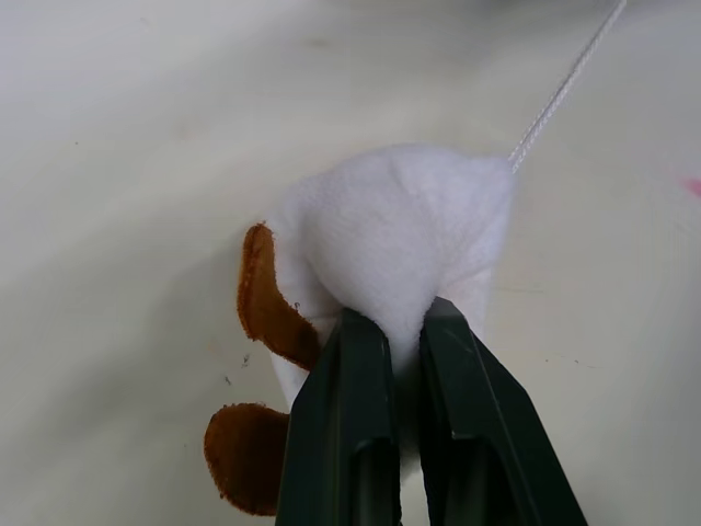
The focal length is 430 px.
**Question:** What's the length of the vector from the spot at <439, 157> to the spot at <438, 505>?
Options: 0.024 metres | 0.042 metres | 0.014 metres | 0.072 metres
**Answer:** 0.072 metres

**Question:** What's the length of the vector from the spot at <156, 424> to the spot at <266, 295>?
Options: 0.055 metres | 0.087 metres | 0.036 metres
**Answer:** 0.055 metres

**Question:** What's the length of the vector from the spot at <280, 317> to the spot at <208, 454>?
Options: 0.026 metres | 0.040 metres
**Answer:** 0.026 metres

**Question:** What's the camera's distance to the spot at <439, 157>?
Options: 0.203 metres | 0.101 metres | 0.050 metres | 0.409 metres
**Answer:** 0.101 metres

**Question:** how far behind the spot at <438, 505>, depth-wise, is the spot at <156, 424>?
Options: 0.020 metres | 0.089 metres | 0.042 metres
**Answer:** 0.042 metres

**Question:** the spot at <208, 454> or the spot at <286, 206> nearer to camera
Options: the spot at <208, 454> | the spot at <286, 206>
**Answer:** the spot at <208, 454>

